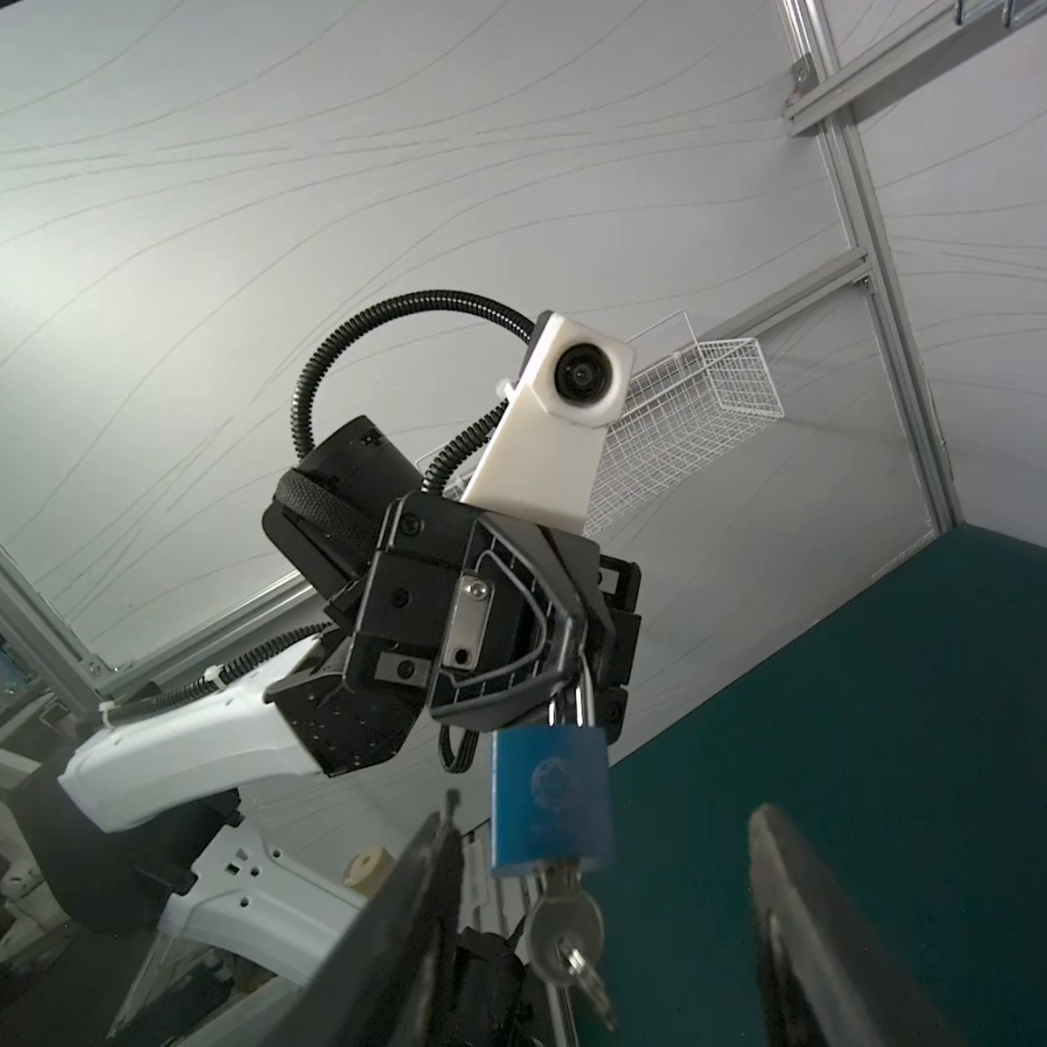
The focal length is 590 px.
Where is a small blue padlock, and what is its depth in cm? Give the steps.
Pixel: (550, 823)
Endpoints: (492, 801), (610, 798)
Apparent span = sqrt((610 - 492)^2 + (801 - 798)^2) = 118 px
True span: about 2.2 cm
Distance = focal length * true span / apparent span = 590 * 2.2 / 118 = 11.0 cm
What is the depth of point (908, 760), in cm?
58.8
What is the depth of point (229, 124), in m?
0.573
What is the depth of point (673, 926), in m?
0.555
